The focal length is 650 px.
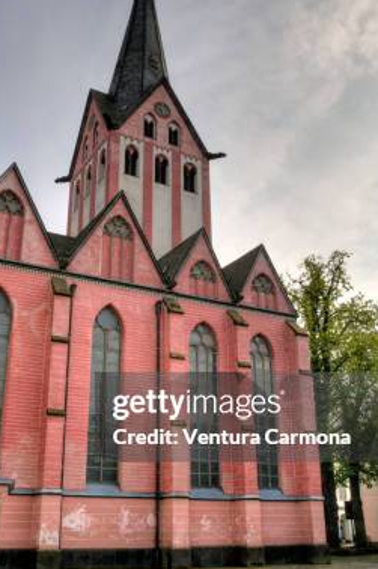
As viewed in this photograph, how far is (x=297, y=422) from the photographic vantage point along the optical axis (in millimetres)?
33456

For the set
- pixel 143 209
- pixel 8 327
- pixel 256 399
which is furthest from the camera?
pixel 143 209

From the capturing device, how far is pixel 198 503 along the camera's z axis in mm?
29163

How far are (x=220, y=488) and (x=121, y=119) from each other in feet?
76.3

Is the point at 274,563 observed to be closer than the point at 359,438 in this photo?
Yes

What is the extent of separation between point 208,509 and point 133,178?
65.5 ft

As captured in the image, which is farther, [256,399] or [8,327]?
[256,399]

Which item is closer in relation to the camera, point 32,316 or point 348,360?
point 32,316

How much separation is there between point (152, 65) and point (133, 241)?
19988 mm

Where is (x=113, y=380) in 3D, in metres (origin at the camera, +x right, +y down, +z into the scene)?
(-3.36, 4.24, 28.87)

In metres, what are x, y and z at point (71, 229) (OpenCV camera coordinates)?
(-8.13, -3.81, 44.40)

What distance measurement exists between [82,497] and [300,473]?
11598mm

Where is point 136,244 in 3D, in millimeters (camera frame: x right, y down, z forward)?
(-2602, -1974, 31741)

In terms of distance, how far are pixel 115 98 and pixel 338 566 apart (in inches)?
1280

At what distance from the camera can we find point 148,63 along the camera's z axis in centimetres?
4596

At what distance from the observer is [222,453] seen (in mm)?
30660

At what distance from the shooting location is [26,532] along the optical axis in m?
25.0

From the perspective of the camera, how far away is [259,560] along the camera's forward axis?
29.2 meters

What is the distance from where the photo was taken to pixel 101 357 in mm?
28944

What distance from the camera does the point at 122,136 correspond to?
40222 mm

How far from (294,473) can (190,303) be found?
986 cm

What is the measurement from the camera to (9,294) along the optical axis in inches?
1083

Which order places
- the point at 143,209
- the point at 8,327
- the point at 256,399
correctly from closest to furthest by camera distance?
the point at 8,327, the point at 256,399, the point at 143,209
